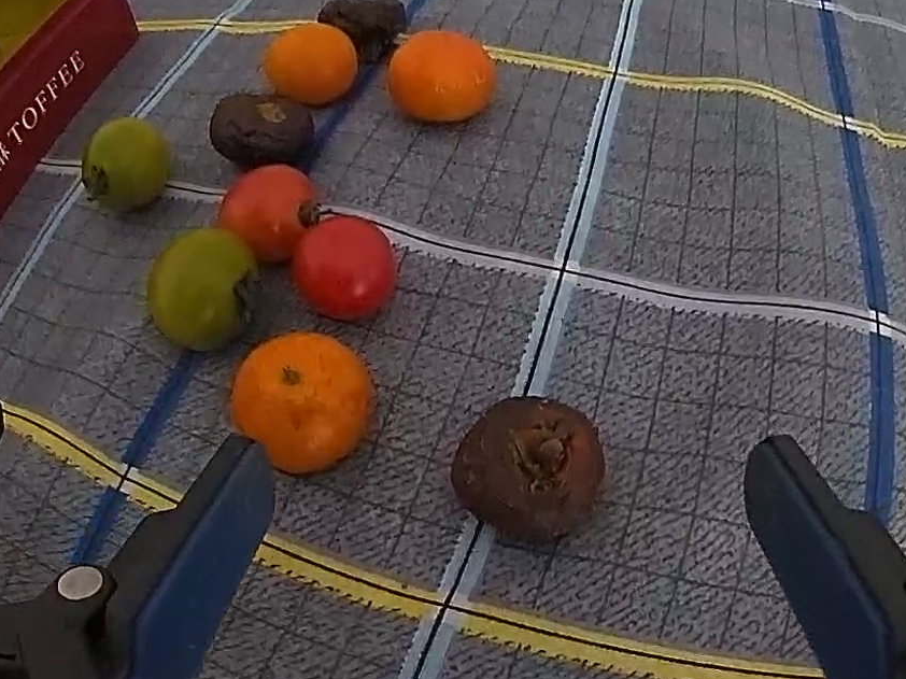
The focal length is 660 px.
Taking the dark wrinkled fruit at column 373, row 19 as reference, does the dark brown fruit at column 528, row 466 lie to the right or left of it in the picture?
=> right
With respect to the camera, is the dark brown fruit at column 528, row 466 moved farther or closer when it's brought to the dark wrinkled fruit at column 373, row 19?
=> farther
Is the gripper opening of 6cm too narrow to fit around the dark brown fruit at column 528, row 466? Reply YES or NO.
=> NO
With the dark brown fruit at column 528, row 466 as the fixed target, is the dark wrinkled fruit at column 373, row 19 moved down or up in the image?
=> down
